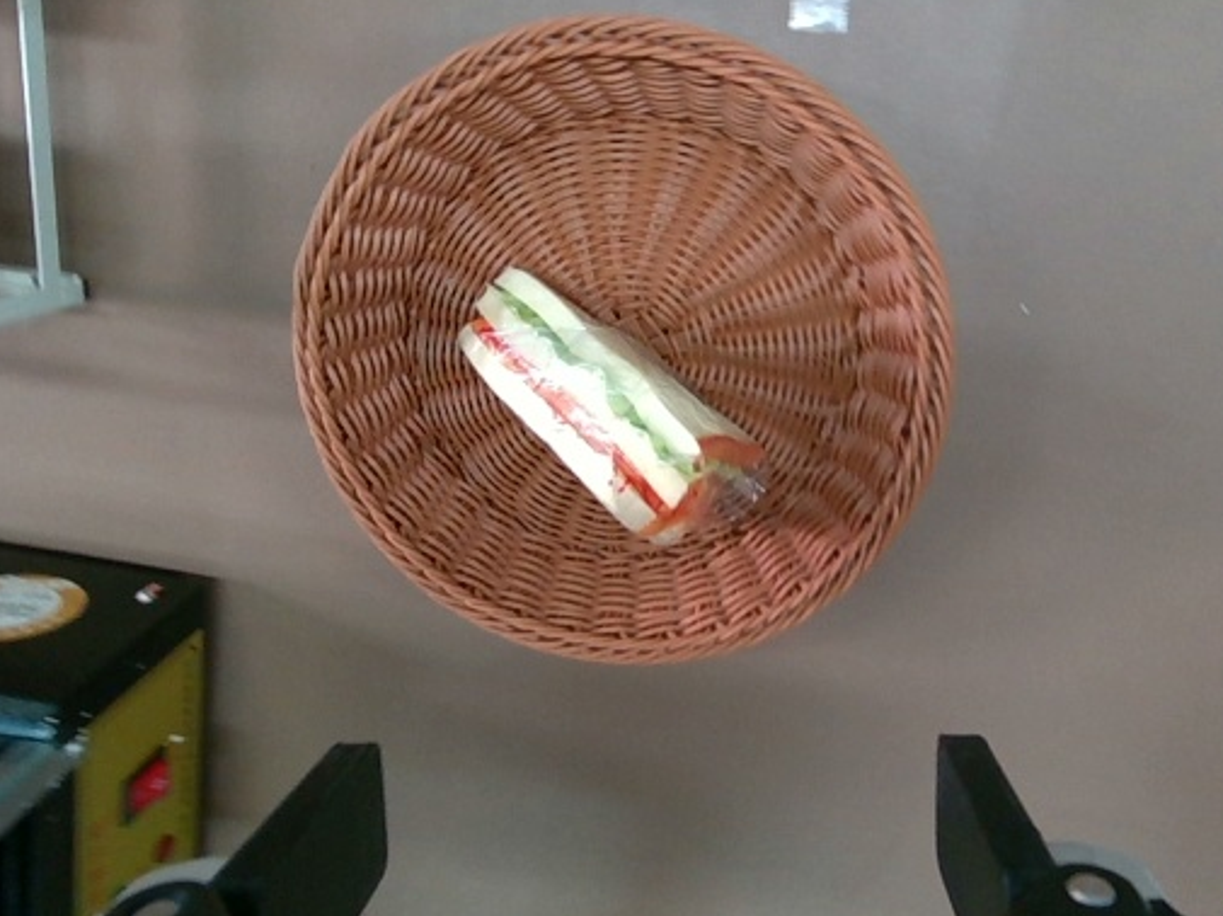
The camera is 46.4 centimetres above the table.
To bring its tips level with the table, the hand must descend 32.0 centimetres.
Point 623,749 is 0.0 centimetres above the table.
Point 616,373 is 9.0 centimetres above the table.
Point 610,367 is 8.8 centimetres above the table.
